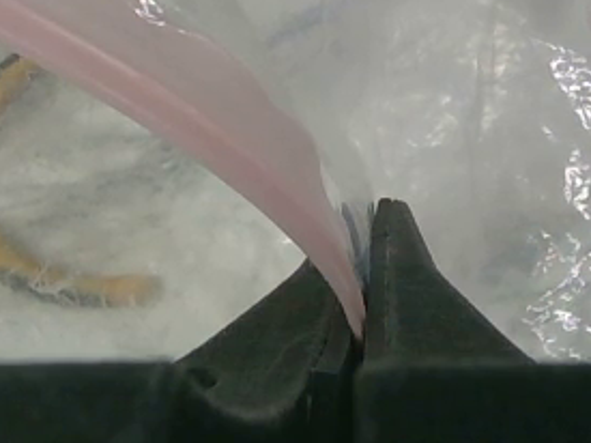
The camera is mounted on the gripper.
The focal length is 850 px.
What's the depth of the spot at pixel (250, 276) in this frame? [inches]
13.1 in, roughly.
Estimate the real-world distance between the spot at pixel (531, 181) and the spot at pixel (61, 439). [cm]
29.2 cm or so.
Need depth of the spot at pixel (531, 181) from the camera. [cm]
Close to 30.9 cm.
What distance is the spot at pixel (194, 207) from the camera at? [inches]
That's 13.4 in.
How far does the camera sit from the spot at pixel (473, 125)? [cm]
31.6 cm from the camera.
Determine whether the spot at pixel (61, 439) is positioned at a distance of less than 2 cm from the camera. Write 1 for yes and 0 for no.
0
